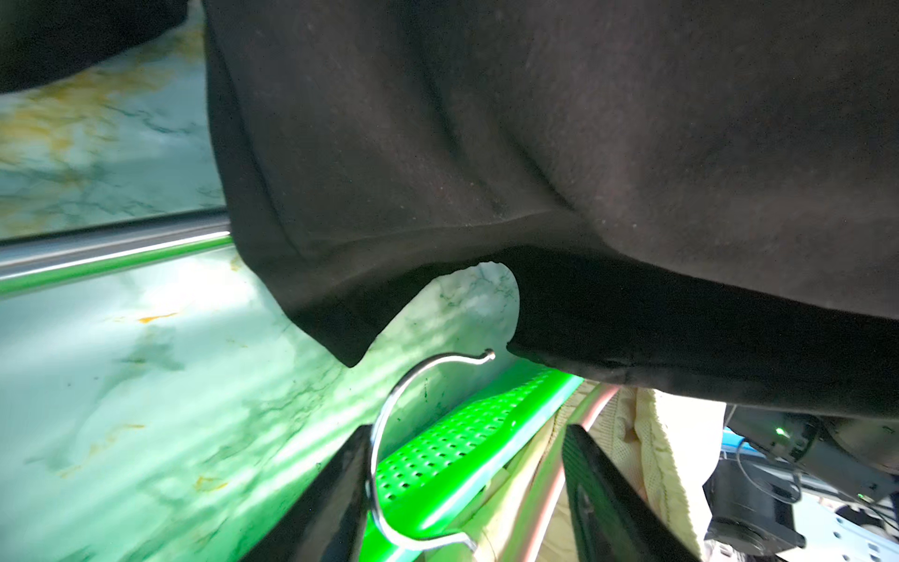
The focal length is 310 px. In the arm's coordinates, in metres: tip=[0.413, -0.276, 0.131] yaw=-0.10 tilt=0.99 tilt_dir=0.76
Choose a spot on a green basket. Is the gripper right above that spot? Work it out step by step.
Green basket: at (432, 476)
Where the gripper would land: (318, 395)
Error right in the picture ≈ 0.012 m
Error up in the picture ≈ -0.020 m
Picture right, in the arm's axes = (cos(yaw), sin(yaw)) = (cos(-0.10), sin(-0.10)) = (0.995, -0.100)
Picture up, in the arm's axes = (-sin(yaw), cos(yaw)) = (0.100, 0.995)
Move = error right × picture right + error up × picture up = 0.012 × (0.995, -0.100) + (-0.020) × (0.100, 0.995) = (0.010, -0.021) m
Target = tip + move = (0.413, -0.276) + (0.010, -0.021) = (0.423, -0.297) m
Distance to move = √(0.010² + (-0.021)²) = 0.023 m
Lined up (within 0.02 m)? 0.023 ≥ 0.02, so no
